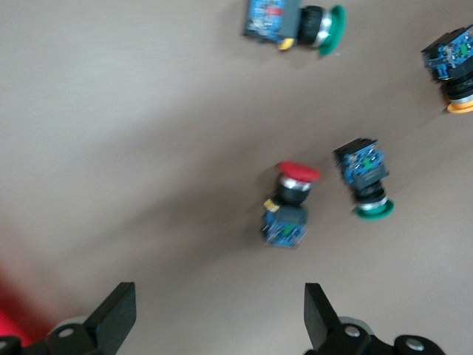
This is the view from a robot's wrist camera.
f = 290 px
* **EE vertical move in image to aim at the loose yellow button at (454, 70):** up
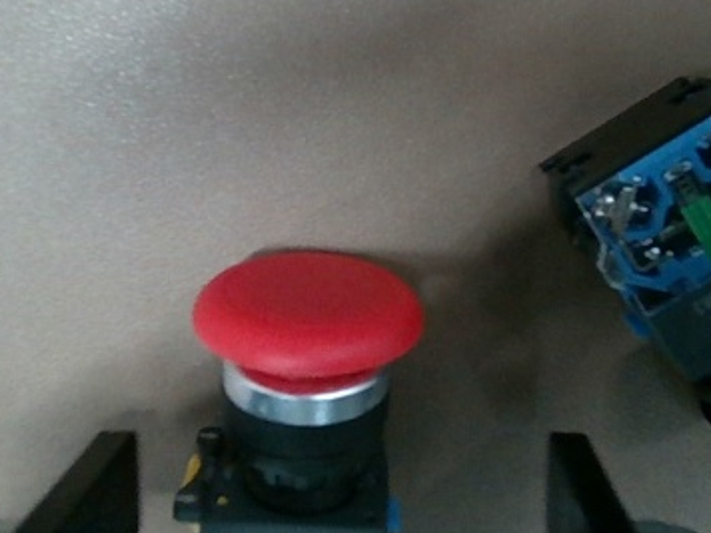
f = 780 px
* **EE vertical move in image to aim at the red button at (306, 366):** up
